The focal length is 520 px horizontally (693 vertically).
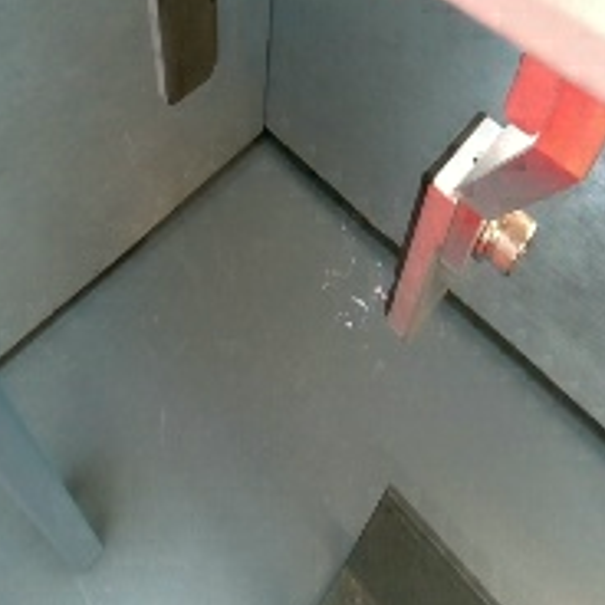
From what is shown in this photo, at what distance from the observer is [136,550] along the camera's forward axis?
26.7cm

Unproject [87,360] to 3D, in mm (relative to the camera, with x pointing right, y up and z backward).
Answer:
(-135, -27, -313)

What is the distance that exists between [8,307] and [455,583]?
27.4 cm

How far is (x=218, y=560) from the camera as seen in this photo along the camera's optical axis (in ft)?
0.883

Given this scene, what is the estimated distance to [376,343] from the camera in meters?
0.337

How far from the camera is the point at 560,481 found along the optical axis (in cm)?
30.6

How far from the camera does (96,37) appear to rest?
323 millimetres

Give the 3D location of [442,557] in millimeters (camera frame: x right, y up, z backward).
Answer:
(63, -87, -245)

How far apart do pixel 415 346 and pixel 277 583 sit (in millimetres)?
140

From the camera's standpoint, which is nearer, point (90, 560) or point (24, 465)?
point (24, 465)

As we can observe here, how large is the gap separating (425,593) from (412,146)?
0.209 m

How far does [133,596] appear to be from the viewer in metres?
0.257

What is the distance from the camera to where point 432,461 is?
30.4cm

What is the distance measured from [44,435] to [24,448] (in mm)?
126

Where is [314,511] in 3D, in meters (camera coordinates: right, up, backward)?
(0.006, -0.085, -0.285)

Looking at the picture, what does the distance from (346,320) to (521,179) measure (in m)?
0.248

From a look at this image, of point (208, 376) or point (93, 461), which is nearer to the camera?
point (93, 461)

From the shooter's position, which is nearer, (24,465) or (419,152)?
(24,465)

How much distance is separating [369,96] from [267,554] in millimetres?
237

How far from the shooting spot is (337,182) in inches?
15.04

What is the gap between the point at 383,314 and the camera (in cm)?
34.7

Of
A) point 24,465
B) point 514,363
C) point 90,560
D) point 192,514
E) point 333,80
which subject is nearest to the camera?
point 24,465

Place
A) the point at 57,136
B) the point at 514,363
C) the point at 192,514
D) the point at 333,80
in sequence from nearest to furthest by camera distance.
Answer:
the point at 192,514 → the point at 57,136 → the point at 514,363 → the point at 333,80
